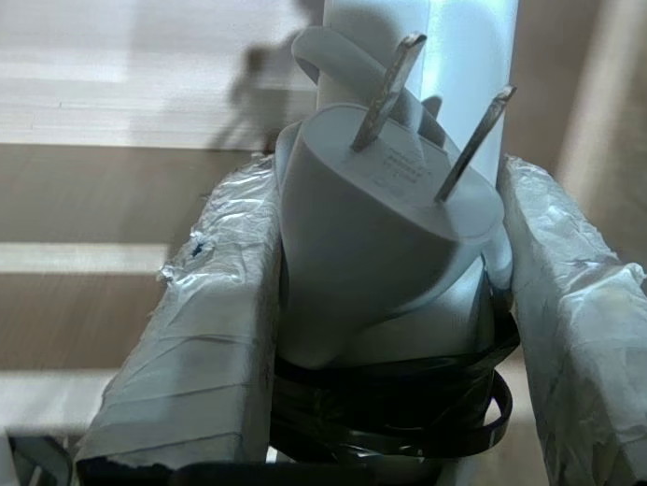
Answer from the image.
Of the two, pixel x=230, y=13 and pixel x=20, y=455, the one nearest the camera is pixel x=230, y=13.
Of the two, pixel x=171, y=189 and pixel x=630, y=190, the one nearest the camera is pixel x=171, y=189.
From the look of it, pixel x=34, y=81 is 38 cm from the camera.
From where the picture was taken, pixel x=189, y=118 is about 41 cm away.
The actual distance between pixel x=630, y=190 and pixel x=20, y=455 is close to 64 cm.
In this image, the depth of pixel x=116, y=100 is roughly 40 cm.
The segment joining pixel x=230, y=13 and pixel x=171, y=189 has a length of 12 cm.
